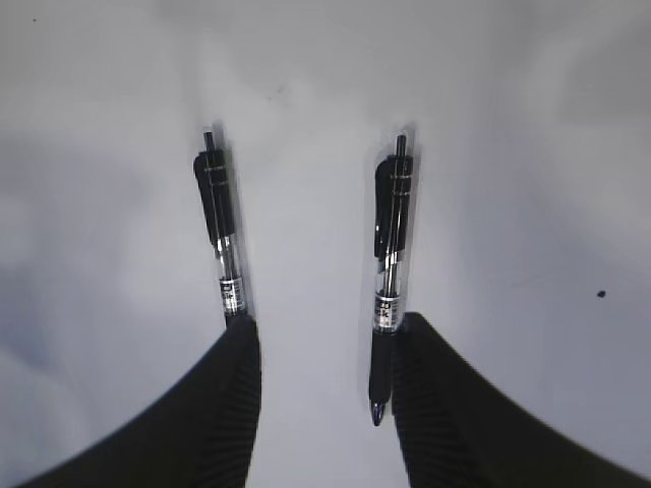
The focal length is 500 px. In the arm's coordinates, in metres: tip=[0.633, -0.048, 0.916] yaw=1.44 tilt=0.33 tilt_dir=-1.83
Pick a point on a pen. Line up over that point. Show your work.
Pen: at (392, 173)
Going straight down, the gripper lands at: (398, 194)
Gap right in the picture: about -0.004 m
Gap up in the picture: about 0.009 m
Picture right, in the arm's axes = (cos(yaw), sin(yaw)) = (cos(1.44), sin(1.44)) = (0.130, 0.991)
Picture up, in the arm's axes = (-sin(yaw), cos(yaw)) = (-0.991, 0.130)
Move = gap right * picture right + gap up * picture up = -0.004 * (0.130, 0.991) + 0.009 * (-0.991, 0.130) = (-0.009, -0.003) m
Target = tip + move = (0.633, -0.048) + (-0.009, -0.003) = (0.624, -0.051) m
Distance to move = sqrt((-0.009)^2 + (-0.003)^2) = 0.009 m
Lined up before the move (within 0.02 m)? 0.009 < 0.02, so yes
